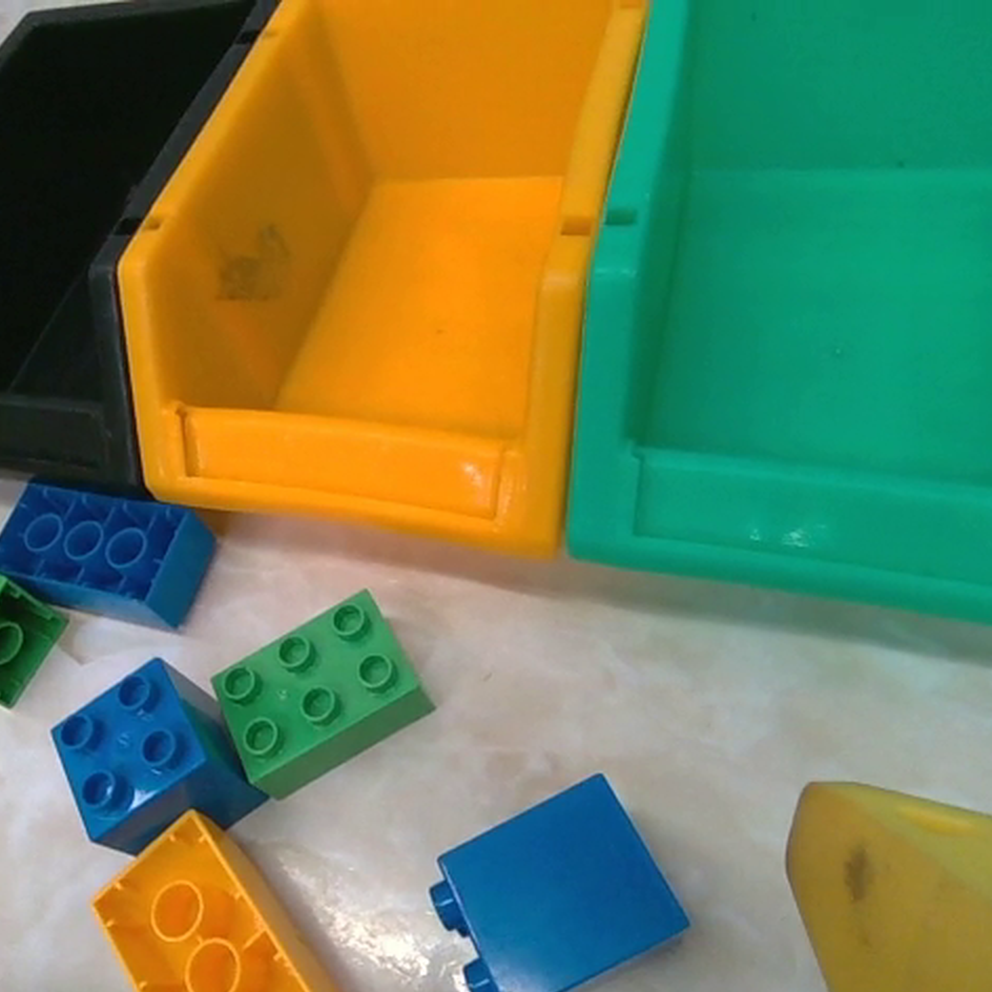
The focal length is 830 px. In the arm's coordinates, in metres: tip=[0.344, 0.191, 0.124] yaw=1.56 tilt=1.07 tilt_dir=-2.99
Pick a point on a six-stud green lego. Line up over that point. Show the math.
Six-stud green lego: pixel (324, 690)
Going straight down, the gripper lands at: (500, 923)
Offset right in the picture ≈ -0.041 m
Offset up in the picture ≈ 0.055 m
Picture right, in the arm's axes = (cos(yaw), sin(yaw)) = (cos(1.56), sin(1.56)) = (0.011, 1.000)
Picture up, in the arm's axes = (-sin(yaw), cos(yaw)) = (-1.000, 0.011)
Move = offset right * picture right + offset up * picture up = -0.041 * (0.011, 1.000) + 0.055 * (-1.000, 0.011) = (-0.055, -0.040) m
Target = tip + move = (0.344, 0.191) + (-0.055, -0.040) = (0.289, 0.151) m
Distance to move = sqrt((-0.055)^2 + (-0.040)^2) = 0.068 m
Lined up before moving (within 0.02 m)? 0.068 >= 0.02, so no
